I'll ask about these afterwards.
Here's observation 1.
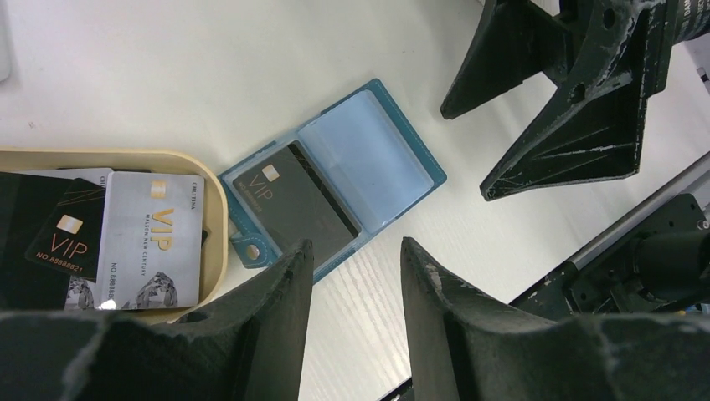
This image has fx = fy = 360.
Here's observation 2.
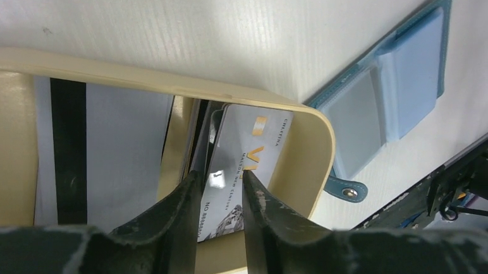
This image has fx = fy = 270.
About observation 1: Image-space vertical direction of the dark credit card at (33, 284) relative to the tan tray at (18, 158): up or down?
down
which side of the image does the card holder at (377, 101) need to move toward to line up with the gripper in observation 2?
left
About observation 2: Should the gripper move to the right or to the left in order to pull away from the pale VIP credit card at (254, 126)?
left
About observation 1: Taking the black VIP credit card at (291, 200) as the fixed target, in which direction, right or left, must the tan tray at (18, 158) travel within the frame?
right
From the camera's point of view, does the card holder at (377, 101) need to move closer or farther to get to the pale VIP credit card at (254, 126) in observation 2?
closer
